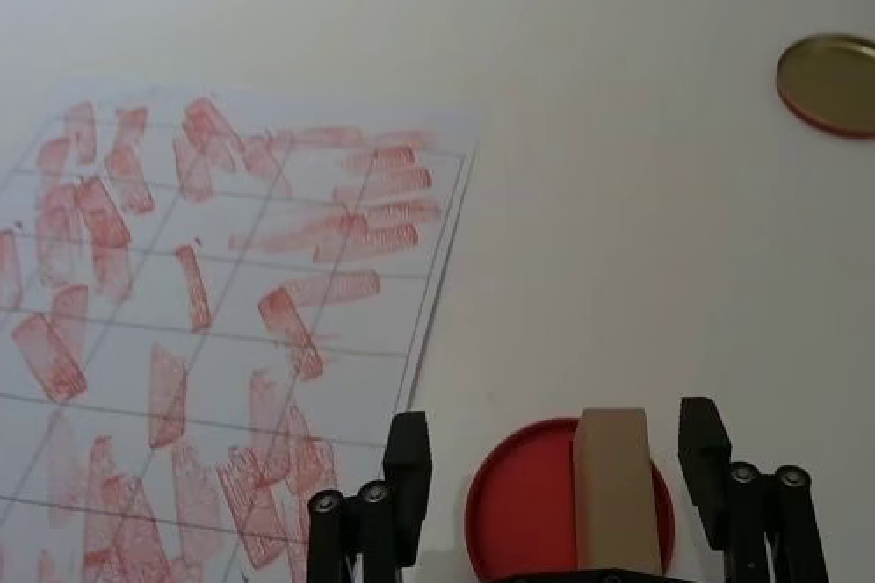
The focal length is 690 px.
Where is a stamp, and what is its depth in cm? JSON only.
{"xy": [612, 487], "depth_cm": 19.3}
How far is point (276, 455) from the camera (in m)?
0.233
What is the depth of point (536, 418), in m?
0.241
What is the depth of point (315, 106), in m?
0.318
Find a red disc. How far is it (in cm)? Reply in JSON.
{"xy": [526, 499], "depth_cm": 22.1}
